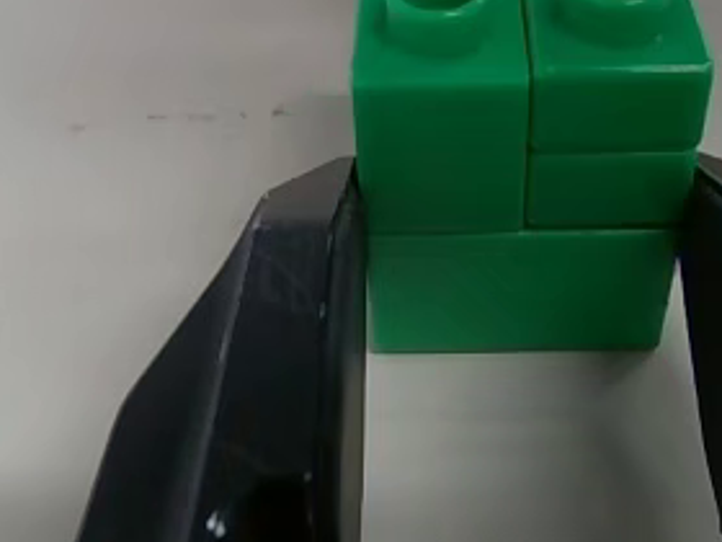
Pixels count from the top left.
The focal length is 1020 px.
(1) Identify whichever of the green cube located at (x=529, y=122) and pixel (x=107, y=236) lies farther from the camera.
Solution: pixel (x=107, y=236)
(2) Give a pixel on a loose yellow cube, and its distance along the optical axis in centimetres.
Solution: No loose yellow cube in this image.
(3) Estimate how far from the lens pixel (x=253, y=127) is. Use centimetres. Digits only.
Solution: 13.0
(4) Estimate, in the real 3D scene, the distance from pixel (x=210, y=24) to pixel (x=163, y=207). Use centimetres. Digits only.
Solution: 3.8
